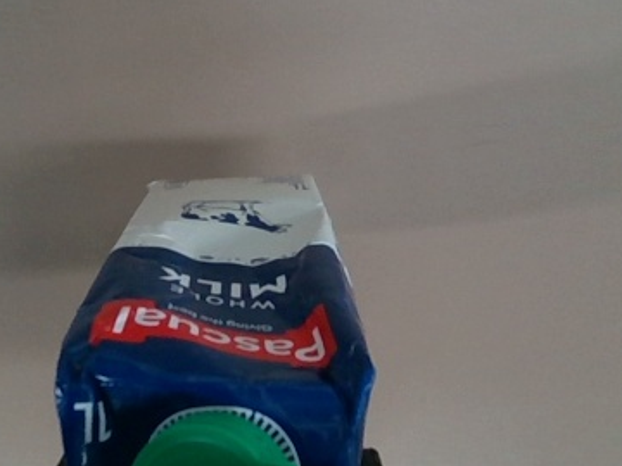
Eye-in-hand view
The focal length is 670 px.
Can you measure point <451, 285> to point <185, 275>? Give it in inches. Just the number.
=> 12.4
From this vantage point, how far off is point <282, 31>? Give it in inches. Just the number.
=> 14.6
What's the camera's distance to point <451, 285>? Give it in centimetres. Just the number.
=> 45.5
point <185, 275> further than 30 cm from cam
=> no
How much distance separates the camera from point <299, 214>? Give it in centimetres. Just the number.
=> 21.9
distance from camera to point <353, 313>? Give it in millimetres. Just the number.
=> 158
